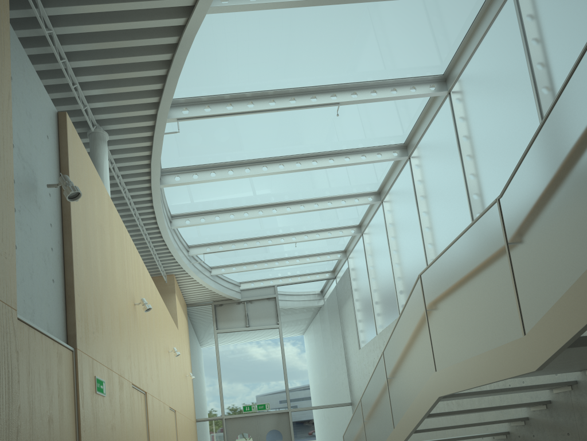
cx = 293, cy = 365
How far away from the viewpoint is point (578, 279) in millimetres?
2709

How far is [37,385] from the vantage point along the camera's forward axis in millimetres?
3055

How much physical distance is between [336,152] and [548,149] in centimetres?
632

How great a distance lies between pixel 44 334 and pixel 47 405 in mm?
478

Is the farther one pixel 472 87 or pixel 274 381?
pixel 274 381

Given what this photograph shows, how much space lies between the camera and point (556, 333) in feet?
9.63

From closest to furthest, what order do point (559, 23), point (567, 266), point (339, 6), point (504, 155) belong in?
1. point (567, 266)
2. point (559, 23)
3. point (339, 6)
4. point (504, 155)

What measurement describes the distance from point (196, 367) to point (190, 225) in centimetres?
551

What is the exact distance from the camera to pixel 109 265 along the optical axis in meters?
5.20

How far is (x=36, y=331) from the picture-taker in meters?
3.12

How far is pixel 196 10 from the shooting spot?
4655 mm

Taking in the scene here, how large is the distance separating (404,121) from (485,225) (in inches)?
213

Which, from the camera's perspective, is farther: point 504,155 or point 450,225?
point 450,225

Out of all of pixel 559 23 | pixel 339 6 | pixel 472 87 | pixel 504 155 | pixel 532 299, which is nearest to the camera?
pixel 532 299

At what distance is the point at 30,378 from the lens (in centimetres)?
296

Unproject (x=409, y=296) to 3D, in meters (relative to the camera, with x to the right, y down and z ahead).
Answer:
(1.25, -0.76, 5.25)

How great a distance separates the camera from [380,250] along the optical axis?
10.9m

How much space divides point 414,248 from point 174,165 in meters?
4.47

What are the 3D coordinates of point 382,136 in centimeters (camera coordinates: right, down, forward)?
(153, -397, 843)

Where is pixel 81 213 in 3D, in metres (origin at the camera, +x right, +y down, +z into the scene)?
(-1.87, -1.35, 4.29)

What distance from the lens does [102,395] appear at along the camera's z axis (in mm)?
4405

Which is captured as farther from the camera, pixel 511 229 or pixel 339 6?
pixel 339 6

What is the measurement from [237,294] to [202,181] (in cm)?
667
